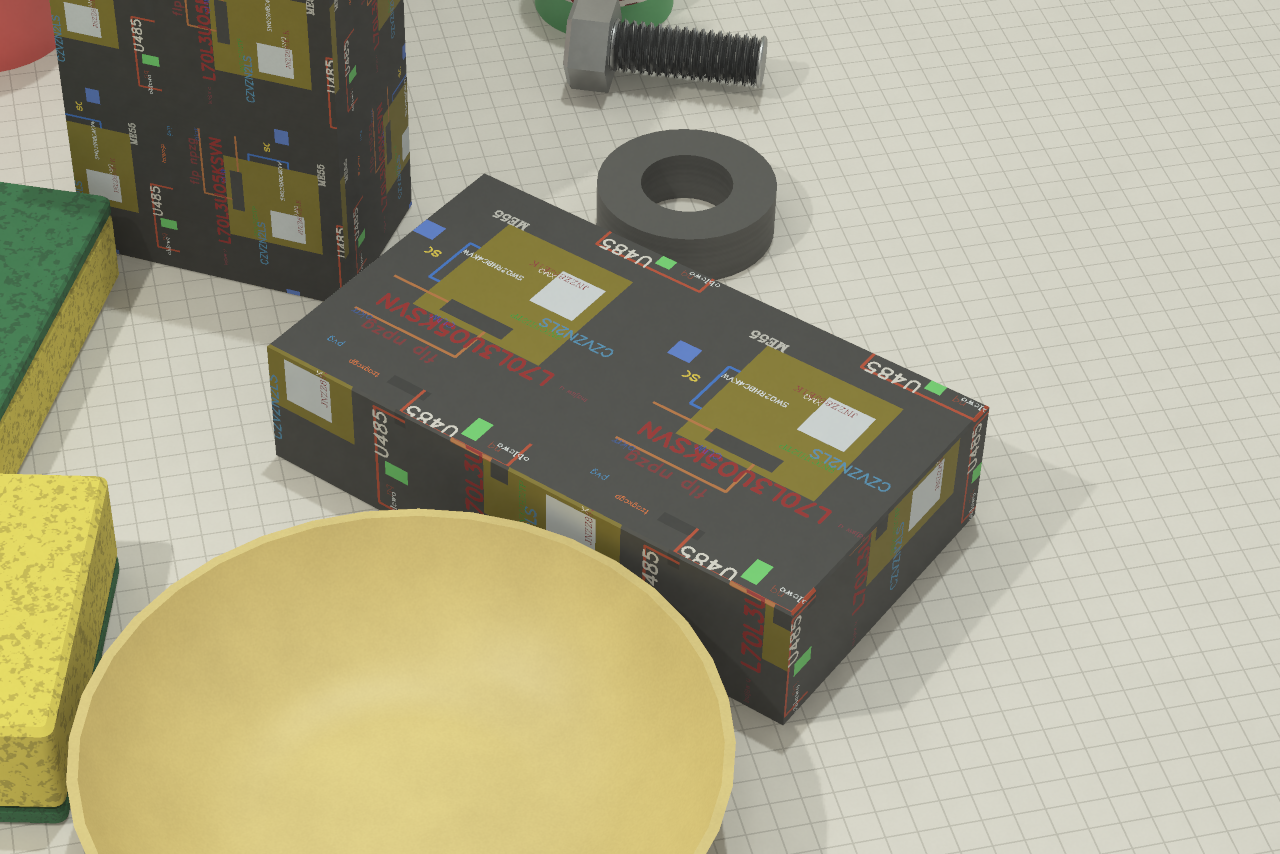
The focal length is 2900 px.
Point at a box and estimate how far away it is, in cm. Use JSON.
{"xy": [635, 428], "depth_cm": 86.6}
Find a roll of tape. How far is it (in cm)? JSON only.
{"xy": [693, 176], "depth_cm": 101.9}
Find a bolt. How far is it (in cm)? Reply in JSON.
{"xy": [652, 50], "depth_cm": 105.9}
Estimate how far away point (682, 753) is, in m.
0.80
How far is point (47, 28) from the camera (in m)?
1.07
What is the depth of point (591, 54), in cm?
105.4
